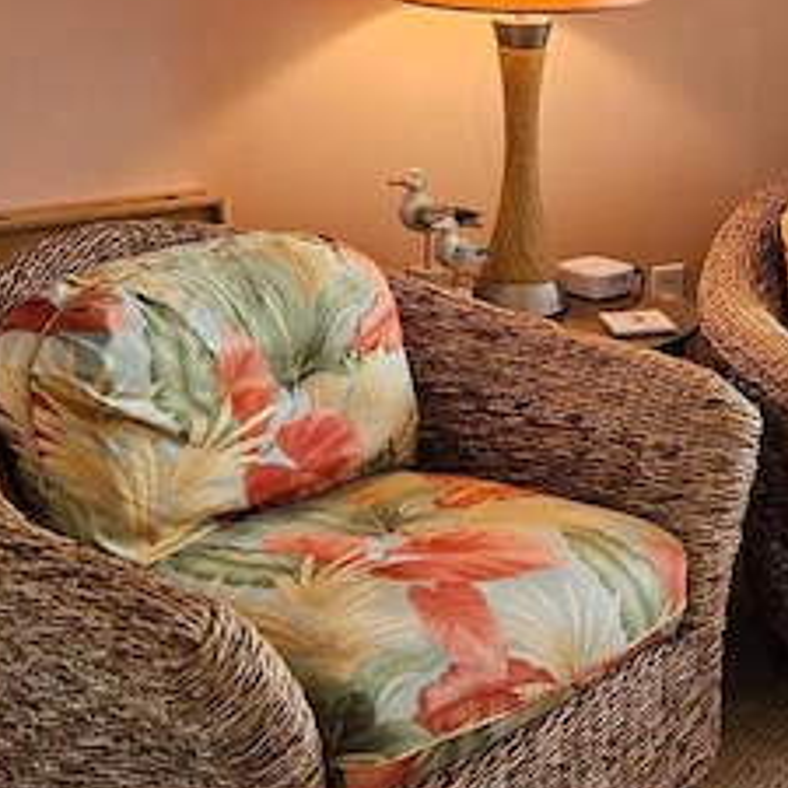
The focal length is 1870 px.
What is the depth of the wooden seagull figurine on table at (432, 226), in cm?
297.7
